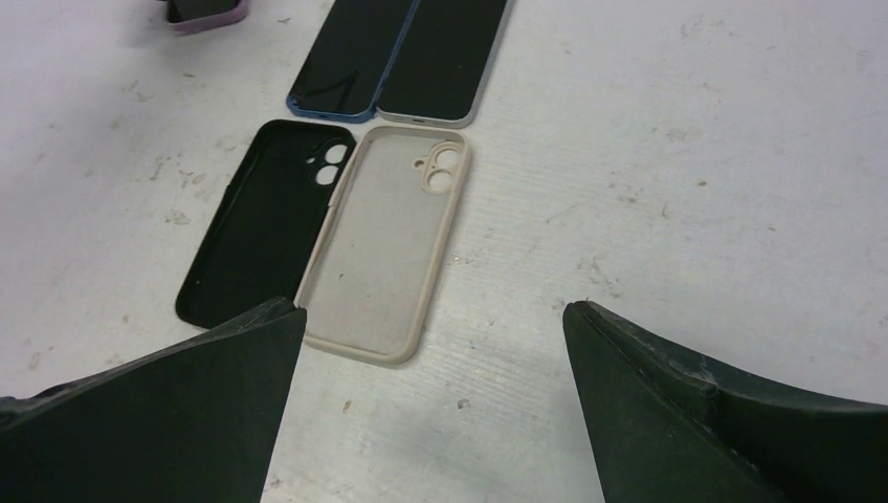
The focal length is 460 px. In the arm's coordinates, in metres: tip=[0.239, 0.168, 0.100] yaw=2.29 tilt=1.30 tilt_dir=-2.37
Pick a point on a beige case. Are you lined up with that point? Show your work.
Beige case: pixel (368, 283)
Where the gripper would land, going straight down: (469, 364)
Error right in the image ≈ -0.058 m
Error up in the image ≈ 0.048 m
Image right, in the arm's axes = (cos(yaw), sin(yaw)) = (cos(2.29), sin(2.29)) = (-0.659, 0.752)
Image up, in the arm's axes = (-sin(yaw), cos(yaw)) = (-0.752, -0.659)
Move = error right × image right + error up × image up = -0.058 × (-0.659, 0.752) + 0.048 × (-0.752, -0.659) = (0.002, -0.075) m
New position = tip + move = (0.239, 0.168) + (0.002, -0.075) = (0.241, 0.093) m
Distance to move = √(0.002² + (-0.075)²) = 0.075 m
Lined up (within 0.02 m)? 0.075 ≥ 0.02, so no
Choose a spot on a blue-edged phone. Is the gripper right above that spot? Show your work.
Blue-edged phone: pixel (334, 93)
Where the gripper would land, going straight down: (469, 364)
Error right in the image ≈ -0.093 m
Error up in the image ≈ 0.196 m
Image right, in the arm's axes = (cos(yaw), sin(yaw)) = (cos(2.29), sin(2.29)) = (-0.659, 0.752)
Image up, in the arm's axes = (-sin(yaw), cos(yaw)) = (-0.752, -0.659)
Move = error right × image right + error up × image up = -0.093 × (-0.659, 0.752) + 0.196 × (-0.752, -0.659) = (-0.086, -0.199) m
New position = tip + move = (0.239, 0.168) + (-0.086, -0.199) = (0.153, -0.031) m
Distance to move = √((-0.086)² + (-0.199)²) = 0.217 m
Lined up (within 0.02 m)? 0.217 ≥ 0.02, so no
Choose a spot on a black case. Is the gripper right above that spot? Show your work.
Black case: pixel (253, 254)
Where the gripper would land, going straight down: (469, 364)
Error right in the image ≈ -0.135 m
Error up in the image ≈ 0.072 m
Image right, in the arm's axes = (cos(yaw), sin(yaw)) = (cos(2.29), sin(2.29)) = (-0.659, 0.752)
Image up, in the arm's axes = (-sin(yaw), cos(yaw)) = (-0.752, -0.659)
Move = error right × image right + error up × image up = -0.135 × (-0.659, 0.752) + 0.072 × (-0.752, -0.659) = (0.035, -0.149) m
New position = tip + move = (0.239, 0.168) + (0.035, -0.149) = (0.274, 0.019) m
Distance to move = √(0.035² + (-0.149)²) = 0.153 m
Lined up (within 0.02 m)? 0.153 ≥ 0.02, so no
